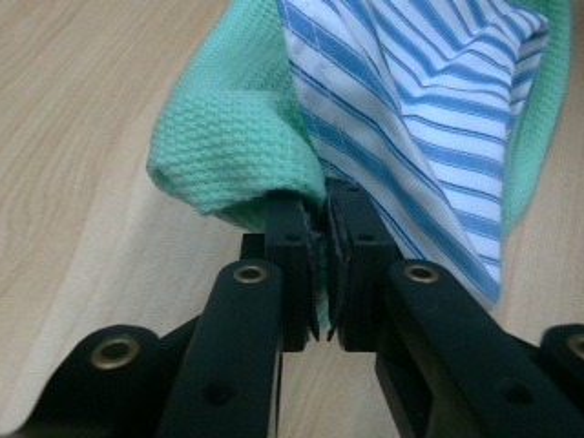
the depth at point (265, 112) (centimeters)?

Depth: 10.0 centimeters.

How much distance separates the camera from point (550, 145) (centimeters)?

Point (550, 145) sits about 18.3 centimeters away.

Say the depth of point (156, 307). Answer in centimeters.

Maybe 14.7 centimeters.

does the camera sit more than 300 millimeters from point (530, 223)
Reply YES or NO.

NO

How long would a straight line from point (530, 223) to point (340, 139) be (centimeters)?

Around 10.8 centimeters.

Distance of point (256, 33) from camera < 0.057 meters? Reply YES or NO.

NO

